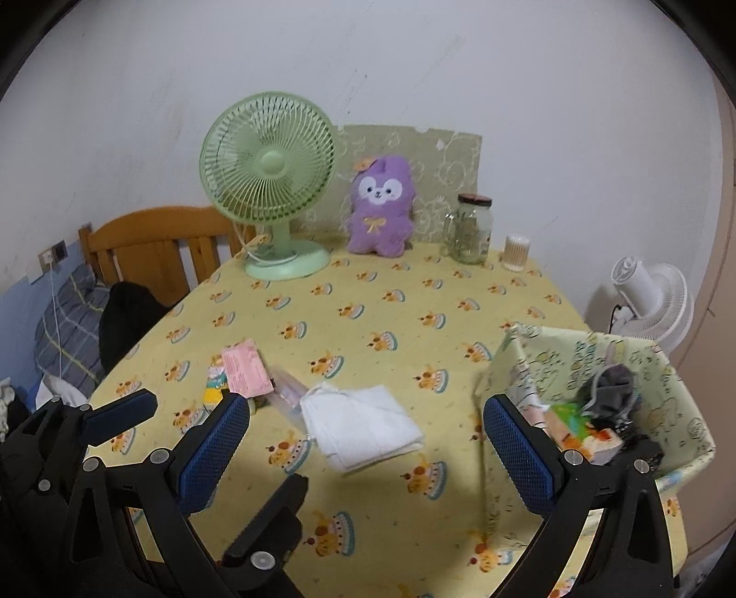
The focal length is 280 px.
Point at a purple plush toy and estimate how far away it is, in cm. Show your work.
Pixel: (382, 192)
Endpoints: (352, 204), (411, 207)
Size in pixels = √((411 − 352)² + (207 − 204)²) = 59 px
Physical size ≈ 12.2 cm
Distance from the camera = focal length × physical size ÷ size in pixels = 280 × 12.2 ÷ 59 = 57.9 cm
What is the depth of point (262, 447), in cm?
21.8
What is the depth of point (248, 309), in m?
0.41
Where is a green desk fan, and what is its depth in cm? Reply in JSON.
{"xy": [267, 158], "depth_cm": 33.5}
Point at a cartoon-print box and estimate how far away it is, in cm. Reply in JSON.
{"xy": [548, 362], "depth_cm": 20.8}
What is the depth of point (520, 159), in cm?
51.4
